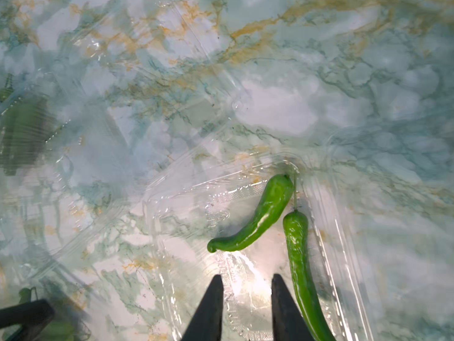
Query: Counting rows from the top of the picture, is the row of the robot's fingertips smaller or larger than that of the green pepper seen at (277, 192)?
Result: larger
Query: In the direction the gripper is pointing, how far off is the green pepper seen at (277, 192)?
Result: about 7.9 cm
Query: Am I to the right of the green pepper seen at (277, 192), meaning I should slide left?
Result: no
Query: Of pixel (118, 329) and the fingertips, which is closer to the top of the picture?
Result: the fingertips
